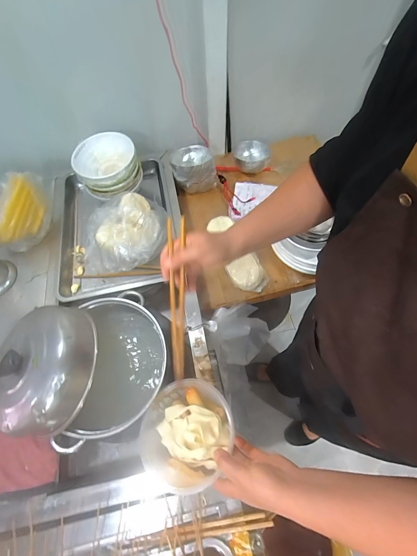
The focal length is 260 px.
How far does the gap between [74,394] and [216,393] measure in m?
0.273

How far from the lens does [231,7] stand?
0.674m

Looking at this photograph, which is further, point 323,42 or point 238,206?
point 323,42

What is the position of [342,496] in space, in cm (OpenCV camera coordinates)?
(16.9, 27.7, 33.2)

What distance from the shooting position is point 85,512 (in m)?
0.497

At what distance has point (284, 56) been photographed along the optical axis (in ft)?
3.147

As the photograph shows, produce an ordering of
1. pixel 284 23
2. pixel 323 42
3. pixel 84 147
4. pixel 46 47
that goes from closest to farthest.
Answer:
pixel 46 47 < pixel 84 147 < pixel 284 23 < pixel 323 42

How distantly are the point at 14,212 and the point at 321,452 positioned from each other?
1526mm

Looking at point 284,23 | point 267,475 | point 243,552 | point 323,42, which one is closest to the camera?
point 267,475

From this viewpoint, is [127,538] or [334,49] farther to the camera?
[334,49]

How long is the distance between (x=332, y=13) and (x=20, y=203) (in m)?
1.266

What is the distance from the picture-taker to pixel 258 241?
461 mm

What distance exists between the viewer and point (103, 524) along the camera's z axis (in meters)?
0.488

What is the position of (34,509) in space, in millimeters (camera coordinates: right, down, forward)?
(-329, 439, 496)

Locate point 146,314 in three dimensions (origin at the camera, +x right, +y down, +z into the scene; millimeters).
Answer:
(-138, 81, 587)

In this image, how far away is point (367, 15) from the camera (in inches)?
39.97

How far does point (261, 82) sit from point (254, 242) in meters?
0.815

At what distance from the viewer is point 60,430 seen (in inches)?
19.16

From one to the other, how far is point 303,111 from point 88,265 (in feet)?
3.542

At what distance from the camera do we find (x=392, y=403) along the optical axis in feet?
0.851

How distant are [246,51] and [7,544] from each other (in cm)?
133.2

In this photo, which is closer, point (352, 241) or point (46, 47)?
point (352, 241)

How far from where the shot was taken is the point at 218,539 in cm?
46.4
